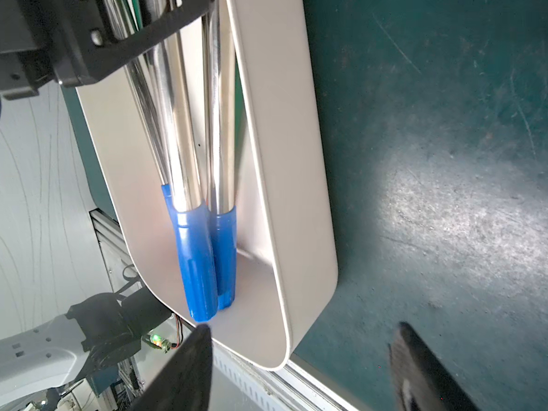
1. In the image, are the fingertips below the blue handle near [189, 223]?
Yes.
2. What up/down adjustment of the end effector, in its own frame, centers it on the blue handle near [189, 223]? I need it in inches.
2.5 in down.
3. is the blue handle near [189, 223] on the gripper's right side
No.
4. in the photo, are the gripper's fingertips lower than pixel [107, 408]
No.
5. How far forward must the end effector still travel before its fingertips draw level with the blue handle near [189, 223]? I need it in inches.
5.6 in.
